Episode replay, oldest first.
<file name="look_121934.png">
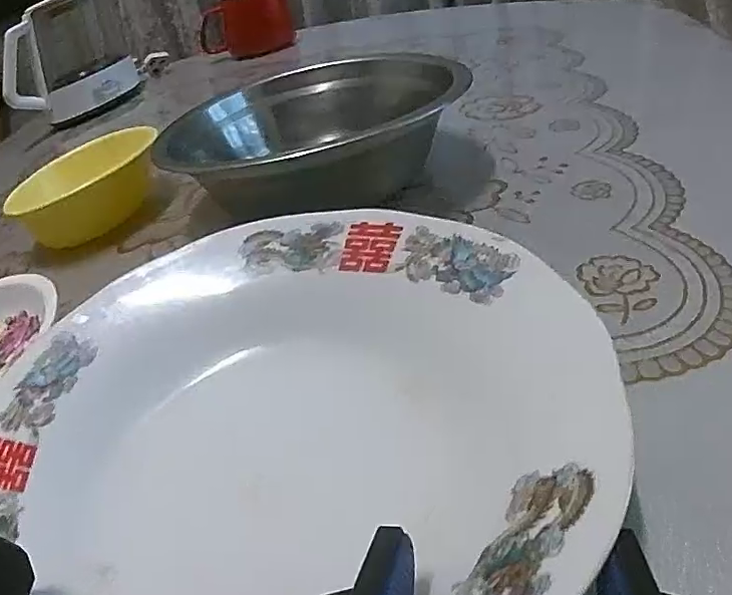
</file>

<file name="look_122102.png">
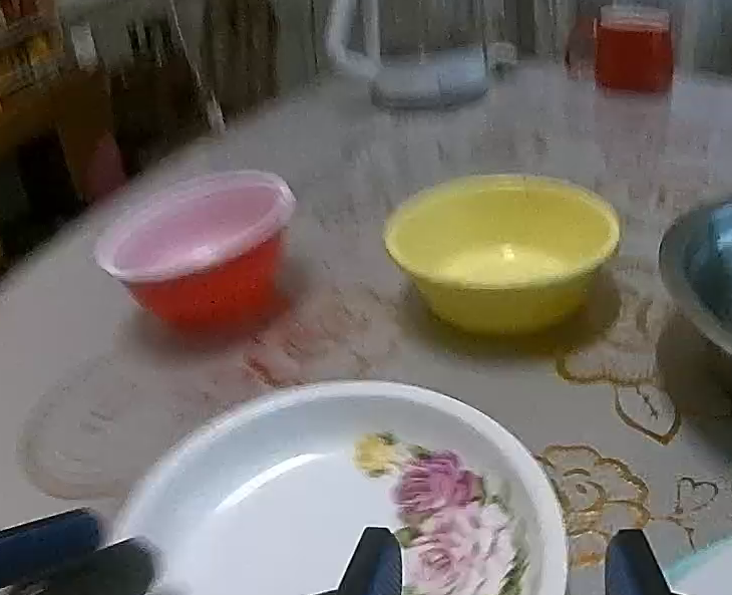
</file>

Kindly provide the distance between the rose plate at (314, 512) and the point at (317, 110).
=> roughly 58 cm
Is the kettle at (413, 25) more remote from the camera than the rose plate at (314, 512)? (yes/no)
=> yes
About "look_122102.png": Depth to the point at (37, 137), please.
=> roughly 256 cm
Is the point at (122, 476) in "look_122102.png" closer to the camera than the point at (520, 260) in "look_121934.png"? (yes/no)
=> no
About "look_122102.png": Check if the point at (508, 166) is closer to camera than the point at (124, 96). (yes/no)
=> yes
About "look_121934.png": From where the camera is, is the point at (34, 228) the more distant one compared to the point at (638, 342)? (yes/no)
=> yes
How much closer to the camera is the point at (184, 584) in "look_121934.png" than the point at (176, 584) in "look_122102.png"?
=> 6 cm
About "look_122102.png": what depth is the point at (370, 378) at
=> roughly 29 cm
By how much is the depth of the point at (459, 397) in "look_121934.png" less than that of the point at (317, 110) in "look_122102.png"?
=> 56 cm
